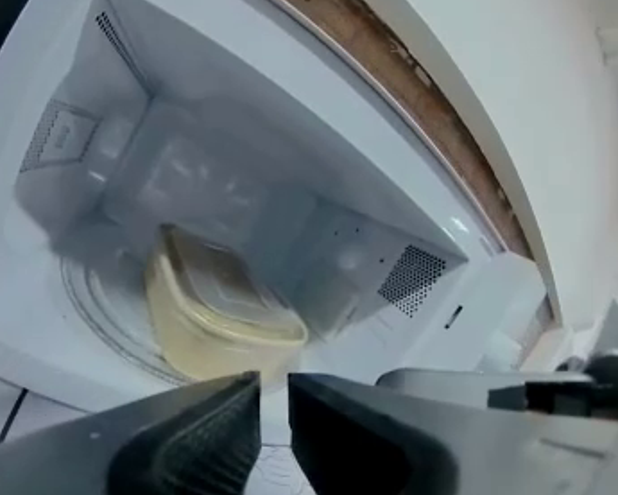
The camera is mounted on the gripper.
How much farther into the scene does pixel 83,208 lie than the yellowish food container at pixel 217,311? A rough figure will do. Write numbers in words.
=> eight centimetres
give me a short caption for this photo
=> a lidded yellowish container sits inside a white microwave.
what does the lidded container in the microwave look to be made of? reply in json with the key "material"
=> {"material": "plastic"}
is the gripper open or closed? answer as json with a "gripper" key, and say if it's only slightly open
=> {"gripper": "slightly open"}
